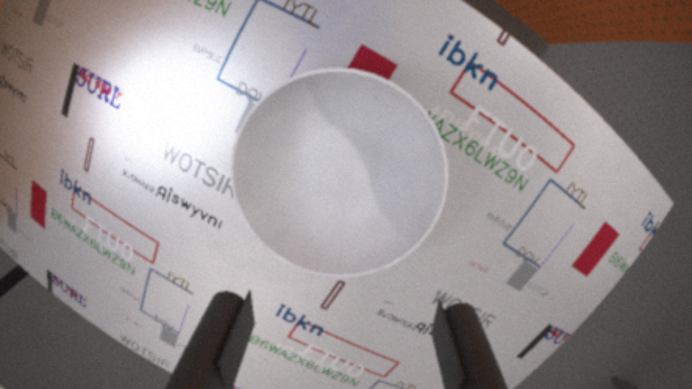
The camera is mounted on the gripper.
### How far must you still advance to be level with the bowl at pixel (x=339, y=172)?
around 24.6 centimeters

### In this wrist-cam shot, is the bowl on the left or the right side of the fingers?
left

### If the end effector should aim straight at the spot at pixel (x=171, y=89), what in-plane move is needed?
left by 19.2 centimeters, then up by 6.2 centimeters

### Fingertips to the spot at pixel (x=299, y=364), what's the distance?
around 40.7 centimeters

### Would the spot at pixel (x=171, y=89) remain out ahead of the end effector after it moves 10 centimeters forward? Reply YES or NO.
YES

